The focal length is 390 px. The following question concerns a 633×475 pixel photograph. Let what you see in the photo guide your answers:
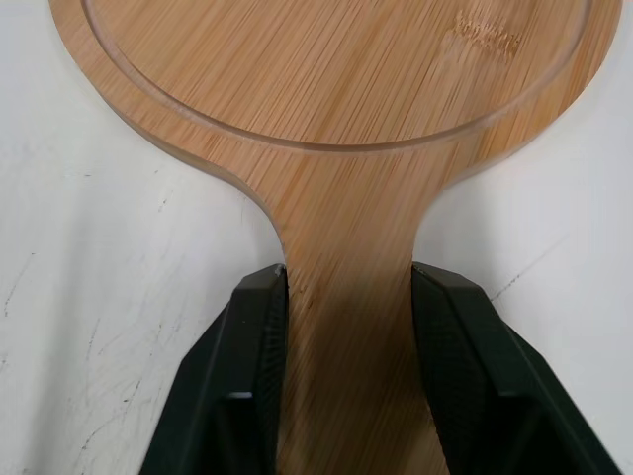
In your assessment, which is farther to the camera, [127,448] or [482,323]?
[127,448]

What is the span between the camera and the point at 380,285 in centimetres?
9.3

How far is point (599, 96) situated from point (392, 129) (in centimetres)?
7.9

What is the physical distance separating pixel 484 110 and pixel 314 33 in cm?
5.5

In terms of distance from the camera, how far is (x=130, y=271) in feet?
0.348

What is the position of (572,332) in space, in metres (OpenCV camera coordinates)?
(0.067, 0.025, 0.101)

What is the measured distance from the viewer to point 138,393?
9.7 cm

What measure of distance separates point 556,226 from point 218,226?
0.323ft

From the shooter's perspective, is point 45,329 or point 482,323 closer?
point 482,323

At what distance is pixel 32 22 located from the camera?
13.5 cm

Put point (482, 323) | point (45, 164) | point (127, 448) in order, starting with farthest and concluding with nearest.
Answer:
point (45, 164) > point (127, 448) > point (482, 323)

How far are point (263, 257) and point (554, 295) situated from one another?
0.081 metres

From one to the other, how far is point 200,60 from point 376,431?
110 millimetres

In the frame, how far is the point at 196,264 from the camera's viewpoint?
0.108 meters

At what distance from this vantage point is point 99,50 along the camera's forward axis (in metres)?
0.113

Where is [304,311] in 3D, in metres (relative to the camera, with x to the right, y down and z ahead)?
(-0.003, 0.017, 0.092)

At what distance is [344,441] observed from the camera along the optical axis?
0.085 meters

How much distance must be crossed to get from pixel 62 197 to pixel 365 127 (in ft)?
0.294

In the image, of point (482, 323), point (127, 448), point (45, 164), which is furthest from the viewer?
point (45, 164)

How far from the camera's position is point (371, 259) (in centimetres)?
9.5

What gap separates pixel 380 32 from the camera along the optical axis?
0.383ft

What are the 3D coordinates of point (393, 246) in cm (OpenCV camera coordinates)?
(1.9, 0.2, 9.6)
